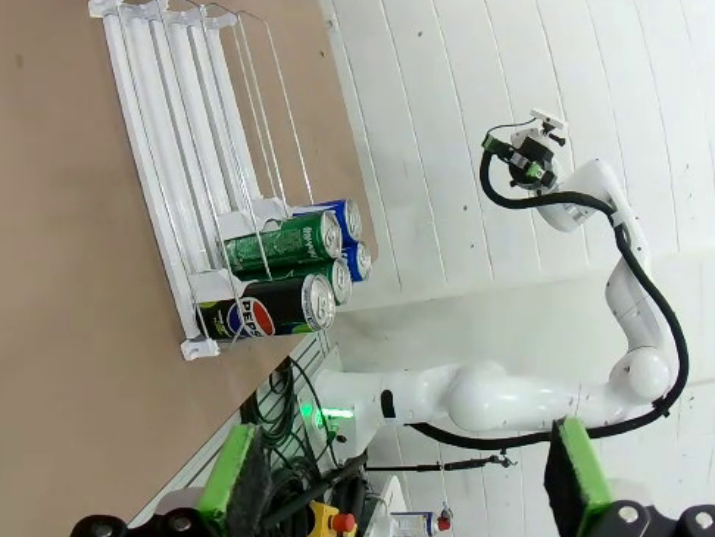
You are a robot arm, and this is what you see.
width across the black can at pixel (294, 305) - 52 millimetres
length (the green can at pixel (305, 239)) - 129 millimetres
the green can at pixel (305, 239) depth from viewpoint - 543 millimetres
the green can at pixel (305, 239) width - 43 millimetres
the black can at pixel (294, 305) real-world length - 139 millimetres
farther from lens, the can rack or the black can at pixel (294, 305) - The can rack
